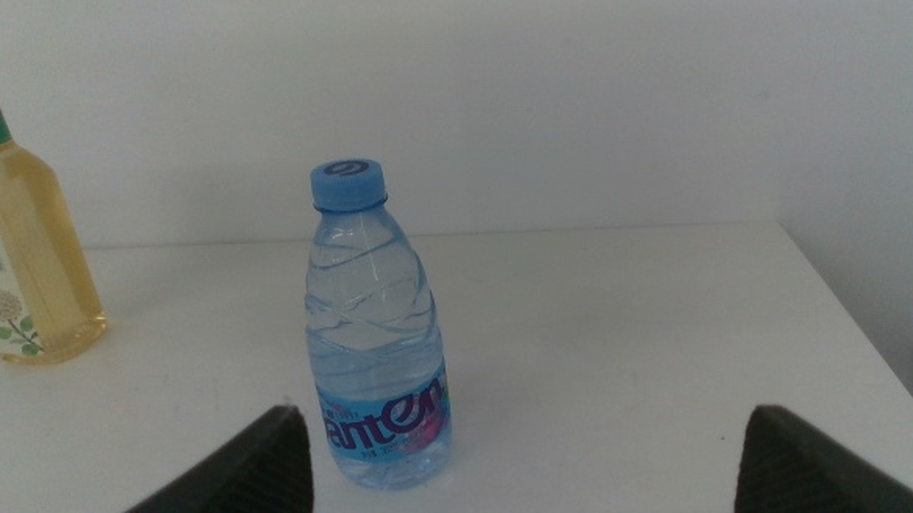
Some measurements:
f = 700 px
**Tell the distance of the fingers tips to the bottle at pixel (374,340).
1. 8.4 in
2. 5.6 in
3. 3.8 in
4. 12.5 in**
1

